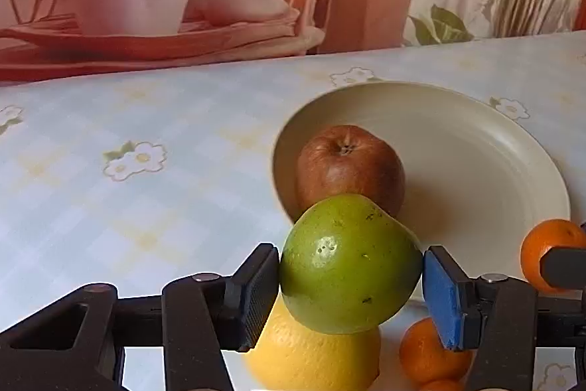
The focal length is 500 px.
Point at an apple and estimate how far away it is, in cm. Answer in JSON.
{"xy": [344, 160], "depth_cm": 26.2}
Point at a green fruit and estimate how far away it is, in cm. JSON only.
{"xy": [352, 265], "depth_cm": 14.0}
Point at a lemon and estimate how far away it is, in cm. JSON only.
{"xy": [293, 358], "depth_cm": 18.5}
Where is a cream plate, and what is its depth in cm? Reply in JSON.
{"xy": [481, 181], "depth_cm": 34.3}
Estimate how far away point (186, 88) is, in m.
0.393
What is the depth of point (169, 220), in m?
0.287
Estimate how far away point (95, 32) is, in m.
0.463
